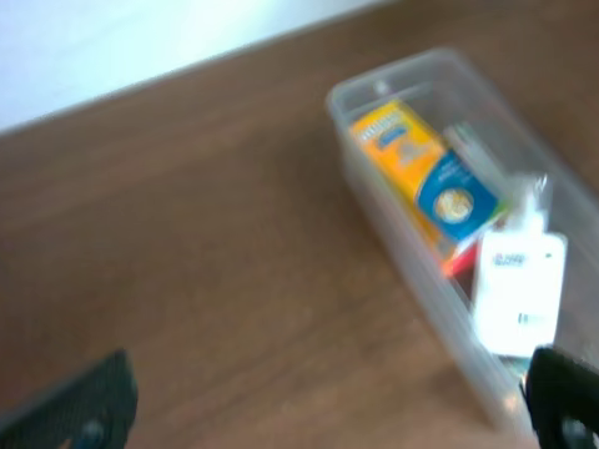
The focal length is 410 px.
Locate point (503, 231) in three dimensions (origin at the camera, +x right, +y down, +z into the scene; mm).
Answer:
(158, 5, 301)

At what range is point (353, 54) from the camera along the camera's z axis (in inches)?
20.20

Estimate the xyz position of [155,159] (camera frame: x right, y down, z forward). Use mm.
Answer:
(-161, -74, 470)

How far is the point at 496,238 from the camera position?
30.3cm

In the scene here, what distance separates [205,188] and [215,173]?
0.021m

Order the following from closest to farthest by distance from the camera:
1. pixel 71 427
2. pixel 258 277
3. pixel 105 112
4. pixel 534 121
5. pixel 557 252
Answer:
pixel 71 427, pixel 557 252, pixel 258 277, pixel 534 121, pixel 105 112

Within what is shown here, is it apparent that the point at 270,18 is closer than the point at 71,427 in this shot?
No

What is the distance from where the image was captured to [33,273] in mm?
420

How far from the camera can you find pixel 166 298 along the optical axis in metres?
0.390

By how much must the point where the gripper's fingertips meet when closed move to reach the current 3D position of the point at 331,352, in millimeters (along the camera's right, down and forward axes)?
(20, 76, 252)

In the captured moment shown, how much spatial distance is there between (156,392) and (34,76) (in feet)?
1.225

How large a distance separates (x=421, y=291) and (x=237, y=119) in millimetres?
287

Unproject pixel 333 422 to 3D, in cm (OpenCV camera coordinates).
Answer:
(2.8, 15.8, 32.1)

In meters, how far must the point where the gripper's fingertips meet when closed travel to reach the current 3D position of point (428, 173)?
0.256

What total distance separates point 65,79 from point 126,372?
1.635 feet

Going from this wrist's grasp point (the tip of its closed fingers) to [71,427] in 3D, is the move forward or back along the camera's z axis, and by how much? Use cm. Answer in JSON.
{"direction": "back", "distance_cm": 1.9}

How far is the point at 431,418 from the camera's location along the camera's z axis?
312 mm

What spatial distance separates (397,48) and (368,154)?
247 mm

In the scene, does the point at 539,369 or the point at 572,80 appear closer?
the point at 539,369

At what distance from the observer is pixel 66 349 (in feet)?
1.243

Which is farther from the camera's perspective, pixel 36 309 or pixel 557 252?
pixel 36 309

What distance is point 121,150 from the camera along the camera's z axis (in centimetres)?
48.2

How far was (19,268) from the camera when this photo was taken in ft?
1.392

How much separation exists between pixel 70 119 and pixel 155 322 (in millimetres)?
295

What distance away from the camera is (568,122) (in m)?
0.424

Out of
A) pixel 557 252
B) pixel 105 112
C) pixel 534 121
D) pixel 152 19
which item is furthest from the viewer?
pixel 105 112

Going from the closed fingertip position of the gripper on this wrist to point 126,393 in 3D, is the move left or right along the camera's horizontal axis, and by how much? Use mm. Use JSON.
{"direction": "left", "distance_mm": 46}
